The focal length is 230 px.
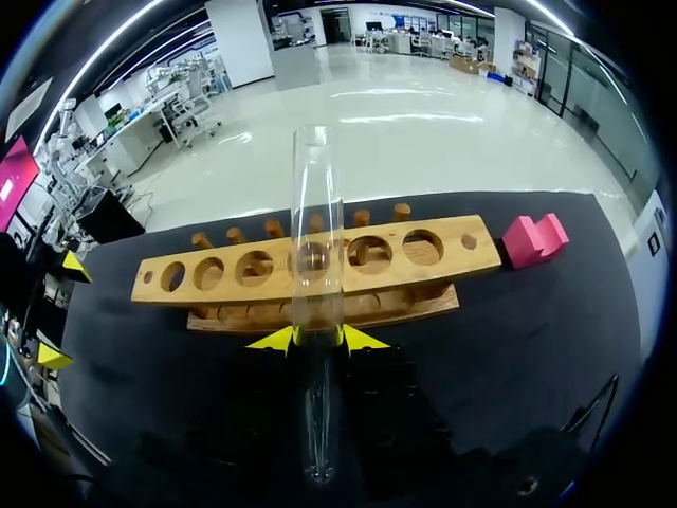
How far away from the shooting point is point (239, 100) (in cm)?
299.5

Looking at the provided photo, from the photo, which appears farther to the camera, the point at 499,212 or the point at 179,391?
the point at 499,212

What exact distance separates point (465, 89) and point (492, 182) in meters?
2.726

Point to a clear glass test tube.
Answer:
(317, 265)

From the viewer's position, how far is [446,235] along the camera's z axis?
0.108m

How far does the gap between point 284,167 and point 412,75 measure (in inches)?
128.28

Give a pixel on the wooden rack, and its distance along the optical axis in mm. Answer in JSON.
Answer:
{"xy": [212, 277], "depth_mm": 125}

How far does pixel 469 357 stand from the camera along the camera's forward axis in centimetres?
13.6

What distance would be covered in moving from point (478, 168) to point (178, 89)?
3.884m

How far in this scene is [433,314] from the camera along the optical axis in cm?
15.9

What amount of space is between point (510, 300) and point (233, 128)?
287.1 cm

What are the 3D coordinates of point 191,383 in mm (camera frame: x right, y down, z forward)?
(-120, 124, 147)

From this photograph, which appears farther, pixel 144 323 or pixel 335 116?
pixel 335 116

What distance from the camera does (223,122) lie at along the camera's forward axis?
8.130 feet

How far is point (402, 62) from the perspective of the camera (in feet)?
11.076

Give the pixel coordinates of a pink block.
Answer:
(531,238)

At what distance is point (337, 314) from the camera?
0.304ft

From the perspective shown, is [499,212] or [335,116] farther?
[335,116]

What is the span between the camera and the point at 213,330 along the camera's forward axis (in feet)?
0.552

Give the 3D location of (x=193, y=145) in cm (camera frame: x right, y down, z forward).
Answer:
(-164.2, -126.1, 223.7)
